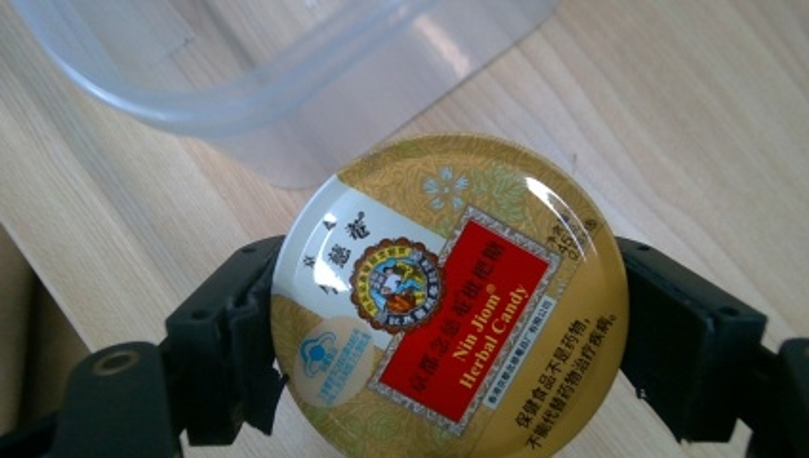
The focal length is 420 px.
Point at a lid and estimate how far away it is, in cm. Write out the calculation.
Location: (451, 310)
Edge pixels: (273, 295), (626, 295)
Apparent size = 626 − 273 = 353 px
Physical size ≈ 6.3 cm
Depth = focal length × physical size / apparent size = 420 × 6.3 / 353 = 7.5 cm
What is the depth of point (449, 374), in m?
0.073
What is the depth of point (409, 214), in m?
0.072
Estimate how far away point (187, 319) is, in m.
0.062
